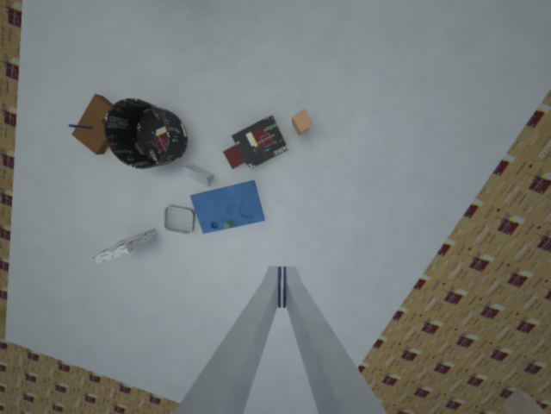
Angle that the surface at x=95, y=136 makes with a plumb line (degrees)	90
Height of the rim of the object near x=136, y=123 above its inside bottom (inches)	3
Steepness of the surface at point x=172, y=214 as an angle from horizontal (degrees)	0
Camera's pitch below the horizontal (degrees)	74
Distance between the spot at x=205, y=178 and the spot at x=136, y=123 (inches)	8
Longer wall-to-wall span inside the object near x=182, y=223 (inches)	3
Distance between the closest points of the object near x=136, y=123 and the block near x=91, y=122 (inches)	1
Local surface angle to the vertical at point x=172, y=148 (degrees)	2
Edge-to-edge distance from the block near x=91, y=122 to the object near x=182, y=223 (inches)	8
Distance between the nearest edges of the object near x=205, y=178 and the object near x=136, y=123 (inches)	1
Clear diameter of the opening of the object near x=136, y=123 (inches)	5
